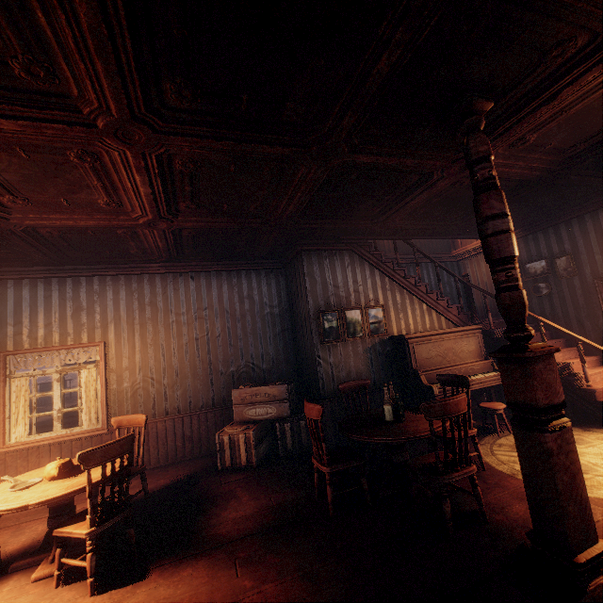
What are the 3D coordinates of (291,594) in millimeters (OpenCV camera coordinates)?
(-78, 2312, 2383)

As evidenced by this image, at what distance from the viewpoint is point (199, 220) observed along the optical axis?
4551mm

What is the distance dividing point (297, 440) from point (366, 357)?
2055mm

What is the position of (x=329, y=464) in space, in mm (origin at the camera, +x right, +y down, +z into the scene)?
(316, 1858, 3428)

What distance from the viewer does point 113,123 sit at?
2.54 metres

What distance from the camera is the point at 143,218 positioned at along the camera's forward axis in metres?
4.24

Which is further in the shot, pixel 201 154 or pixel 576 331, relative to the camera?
pixel 576 331

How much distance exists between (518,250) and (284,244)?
5739 mm

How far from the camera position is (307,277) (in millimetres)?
5988

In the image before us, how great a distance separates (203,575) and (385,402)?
2546 millimetres

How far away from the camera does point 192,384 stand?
6.16 meters

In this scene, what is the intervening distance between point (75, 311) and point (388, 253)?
287 inches

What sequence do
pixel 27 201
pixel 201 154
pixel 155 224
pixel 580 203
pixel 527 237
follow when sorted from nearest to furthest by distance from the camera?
pixel 201 154 → pixel 27 201 → pixel 155 224 → pixel 580 203 → pixel 527 237

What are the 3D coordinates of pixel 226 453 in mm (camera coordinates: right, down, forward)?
(-1252, 2543, 5039)

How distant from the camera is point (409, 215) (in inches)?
213

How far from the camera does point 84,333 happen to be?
5.72m

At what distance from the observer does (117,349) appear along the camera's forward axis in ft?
19.2

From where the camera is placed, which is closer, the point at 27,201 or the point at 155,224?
the point at 27,201

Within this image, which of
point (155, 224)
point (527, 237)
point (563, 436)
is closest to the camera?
point (563, 436)

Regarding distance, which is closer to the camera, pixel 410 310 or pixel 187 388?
pixel 187 388

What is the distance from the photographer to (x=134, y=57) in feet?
6.61

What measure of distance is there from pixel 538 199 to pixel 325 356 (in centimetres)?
481

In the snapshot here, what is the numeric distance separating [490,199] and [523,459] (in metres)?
2.17
